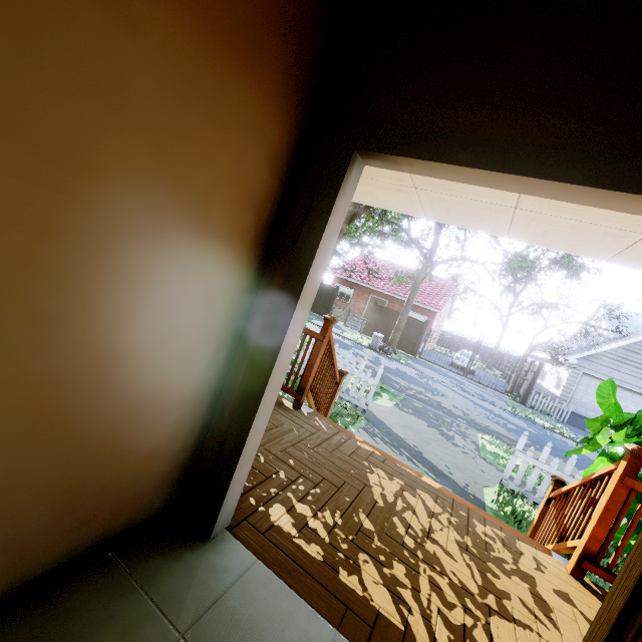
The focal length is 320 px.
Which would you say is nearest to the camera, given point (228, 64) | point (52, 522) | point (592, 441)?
point (228, 64)

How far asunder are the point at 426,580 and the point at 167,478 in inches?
66.7

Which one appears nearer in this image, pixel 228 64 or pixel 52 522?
pixel 228 64

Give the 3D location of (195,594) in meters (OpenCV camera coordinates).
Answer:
(-0.56, 1.21, 1.42)

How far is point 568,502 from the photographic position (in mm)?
3215

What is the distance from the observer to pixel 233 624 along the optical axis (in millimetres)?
1366

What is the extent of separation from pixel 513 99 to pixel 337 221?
83cm

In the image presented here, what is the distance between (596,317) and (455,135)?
3769 centimetres

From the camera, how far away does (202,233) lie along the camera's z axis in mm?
1261

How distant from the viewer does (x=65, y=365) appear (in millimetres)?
1014

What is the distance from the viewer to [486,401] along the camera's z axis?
15.9 meters

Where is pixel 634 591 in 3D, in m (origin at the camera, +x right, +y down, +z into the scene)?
(0.88, 0.76, 0.90)

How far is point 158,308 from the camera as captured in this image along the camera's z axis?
4.01 ft

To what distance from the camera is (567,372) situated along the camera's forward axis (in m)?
20.0

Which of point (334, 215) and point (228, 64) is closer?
point (228, 64)

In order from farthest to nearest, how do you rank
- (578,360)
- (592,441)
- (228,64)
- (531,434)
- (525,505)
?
(578,360)
(531,434)
(525,505)
(592,441)
(228,64)

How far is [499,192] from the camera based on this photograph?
286 centimetres

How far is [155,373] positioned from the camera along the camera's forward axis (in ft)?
4.35

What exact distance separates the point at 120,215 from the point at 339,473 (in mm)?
2573

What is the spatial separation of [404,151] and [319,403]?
3.61 m

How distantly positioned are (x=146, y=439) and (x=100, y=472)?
194mm

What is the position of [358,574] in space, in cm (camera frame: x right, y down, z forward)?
(22, 146, 185)

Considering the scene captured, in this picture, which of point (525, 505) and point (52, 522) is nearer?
point (52, 522)
